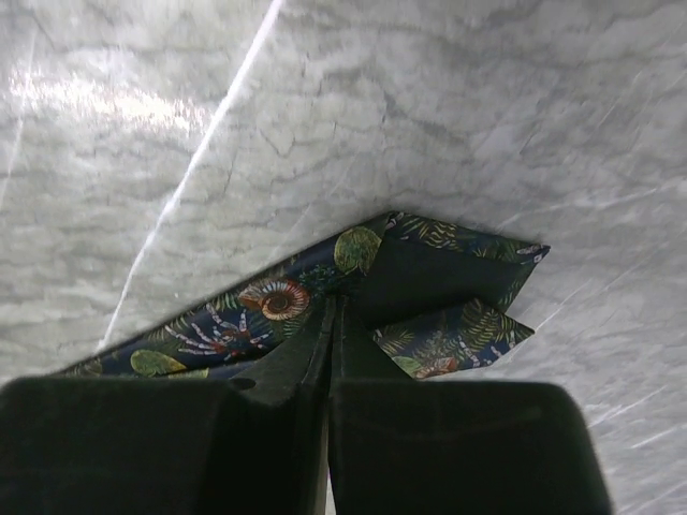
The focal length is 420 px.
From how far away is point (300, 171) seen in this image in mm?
122

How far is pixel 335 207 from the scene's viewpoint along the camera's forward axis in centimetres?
13.0

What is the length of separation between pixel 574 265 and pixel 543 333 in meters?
0.035

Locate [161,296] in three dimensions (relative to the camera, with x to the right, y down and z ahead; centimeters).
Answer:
(-6.5, 1.4, 14.4)

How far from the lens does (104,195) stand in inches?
4.74

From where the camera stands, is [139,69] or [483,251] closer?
[139,69]

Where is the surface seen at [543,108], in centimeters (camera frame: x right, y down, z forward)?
(5.4, -4.1, 11.7)

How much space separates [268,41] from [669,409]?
25.7 cm

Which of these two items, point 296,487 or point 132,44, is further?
point 132,44

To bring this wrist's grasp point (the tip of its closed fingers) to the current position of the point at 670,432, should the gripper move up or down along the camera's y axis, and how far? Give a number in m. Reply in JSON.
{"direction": "down", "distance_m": 0.081}

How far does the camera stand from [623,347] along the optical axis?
18.4 cm

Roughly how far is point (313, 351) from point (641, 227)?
12.5 centimetres

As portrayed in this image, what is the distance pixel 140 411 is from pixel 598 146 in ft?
0.451

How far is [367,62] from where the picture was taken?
106 mm

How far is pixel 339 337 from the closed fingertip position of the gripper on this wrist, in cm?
4.5

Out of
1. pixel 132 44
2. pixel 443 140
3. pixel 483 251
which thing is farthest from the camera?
pixel 483 251

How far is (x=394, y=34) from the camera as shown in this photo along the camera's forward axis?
0.103 m

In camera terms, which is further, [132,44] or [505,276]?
[505,276]

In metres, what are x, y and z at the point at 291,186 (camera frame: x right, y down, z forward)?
(-0.018, -0.020, 0.124)

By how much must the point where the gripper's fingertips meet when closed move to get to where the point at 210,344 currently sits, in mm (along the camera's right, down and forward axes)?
(-45, 14, 2)

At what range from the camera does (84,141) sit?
111 millimetres

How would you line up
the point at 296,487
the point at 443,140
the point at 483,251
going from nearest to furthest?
the point at 296,487, the point at 443,140, the point at 483,251

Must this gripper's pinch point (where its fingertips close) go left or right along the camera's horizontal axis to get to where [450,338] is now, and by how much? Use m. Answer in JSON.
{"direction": "right", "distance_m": 0.041}

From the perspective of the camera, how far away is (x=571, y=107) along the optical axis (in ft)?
0.386

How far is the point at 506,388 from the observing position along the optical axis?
3.4 centimetres

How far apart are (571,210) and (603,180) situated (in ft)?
0.042

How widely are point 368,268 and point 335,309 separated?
1.9cm
